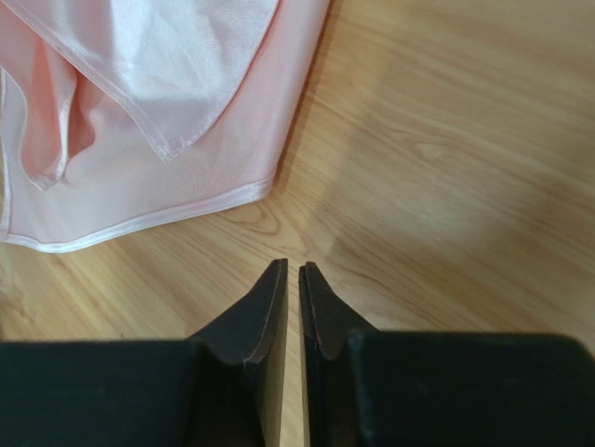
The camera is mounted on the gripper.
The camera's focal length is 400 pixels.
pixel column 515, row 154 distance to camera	12cm
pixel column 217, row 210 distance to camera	20cm
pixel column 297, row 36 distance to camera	16cm
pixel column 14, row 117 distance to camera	33cm
